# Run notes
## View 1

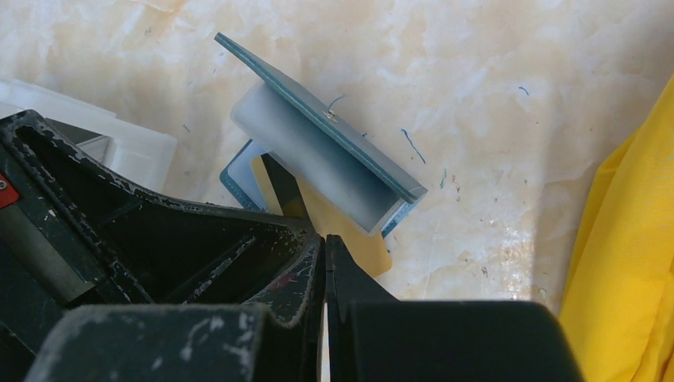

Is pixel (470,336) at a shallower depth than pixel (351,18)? Yes.
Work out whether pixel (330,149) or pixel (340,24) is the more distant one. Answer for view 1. Pixel (340,24).
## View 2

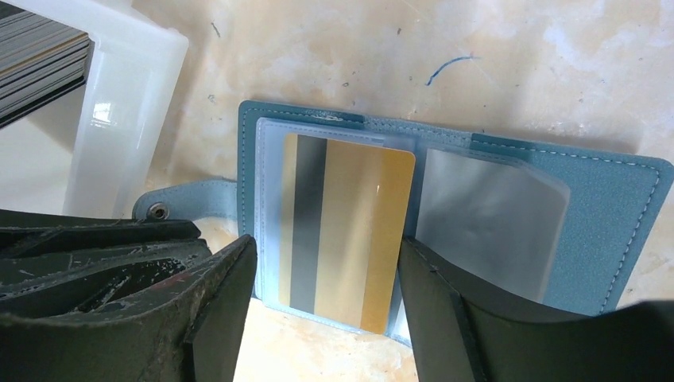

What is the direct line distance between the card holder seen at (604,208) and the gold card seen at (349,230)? About 0.091 m.
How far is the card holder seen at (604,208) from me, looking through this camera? About 0.115 m.
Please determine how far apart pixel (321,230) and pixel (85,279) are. About 0.087 m.
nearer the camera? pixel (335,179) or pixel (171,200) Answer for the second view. Pixel (335,179).
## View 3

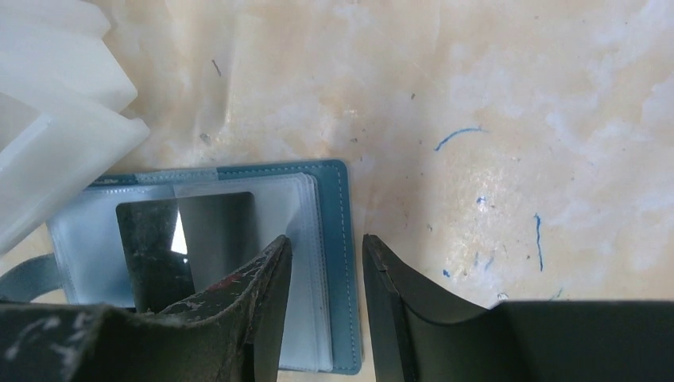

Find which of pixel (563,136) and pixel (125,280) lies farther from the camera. Pixel (125,280).
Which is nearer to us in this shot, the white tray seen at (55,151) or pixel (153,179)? The white tray seen at (55,151).
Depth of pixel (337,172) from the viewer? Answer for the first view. About 0.156 m.
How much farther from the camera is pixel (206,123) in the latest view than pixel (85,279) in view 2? 0.036 m.
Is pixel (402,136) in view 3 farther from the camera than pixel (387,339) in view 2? No.
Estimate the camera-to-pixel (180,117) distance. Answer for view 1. About 0.237 m.
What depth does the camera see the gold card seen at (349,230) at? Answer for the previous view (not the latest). About 0.144 m.
